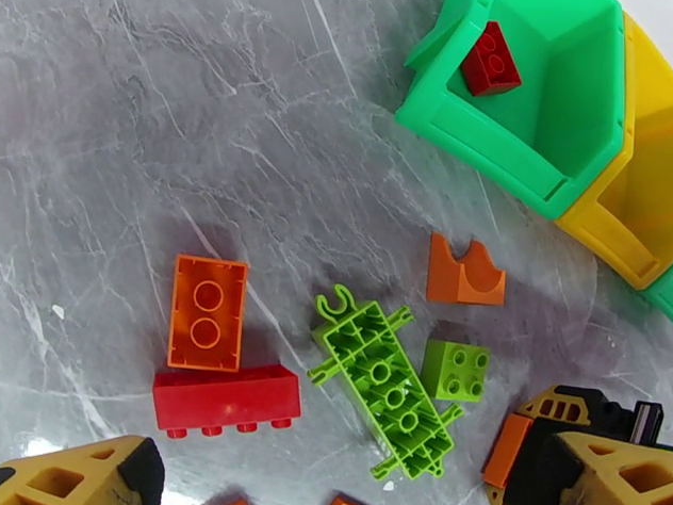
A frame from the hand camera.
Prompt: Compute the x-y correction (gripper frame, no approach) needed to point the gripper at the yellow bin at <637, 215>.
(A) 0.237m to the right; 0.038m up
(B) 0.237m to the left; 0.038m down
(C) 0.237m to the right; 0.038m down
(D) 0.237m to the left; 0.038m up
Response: C

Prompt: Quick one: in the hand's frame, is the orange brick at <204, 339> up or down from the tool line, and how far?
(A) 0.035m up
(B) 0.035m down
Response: B

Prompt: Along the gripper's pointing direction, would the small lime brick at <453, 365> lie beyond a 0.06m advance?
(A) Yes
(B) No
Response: A

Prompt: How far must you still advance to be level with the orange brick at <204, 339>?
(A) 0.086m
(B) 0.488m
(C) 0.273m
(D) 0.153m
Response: A

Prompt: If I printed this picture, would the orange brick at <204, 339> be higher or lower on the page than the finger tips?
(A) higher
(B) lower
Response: A

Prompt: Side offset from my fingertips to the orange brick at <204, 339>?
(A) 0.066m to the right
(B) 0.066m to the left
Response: B

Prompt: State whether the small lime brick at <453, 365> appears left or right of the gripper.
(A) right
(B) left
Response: A

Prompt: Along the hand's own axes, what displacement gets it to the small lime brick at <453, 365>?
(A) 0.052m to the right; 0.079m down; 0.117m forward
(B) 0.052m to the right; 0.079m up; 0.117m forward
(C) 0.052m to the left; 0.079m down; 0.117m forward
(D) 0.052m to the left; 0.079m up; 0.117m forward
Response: A

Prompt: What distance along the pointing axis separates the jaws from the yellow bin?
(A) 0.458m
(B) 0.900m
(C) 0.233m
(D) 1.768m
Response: C

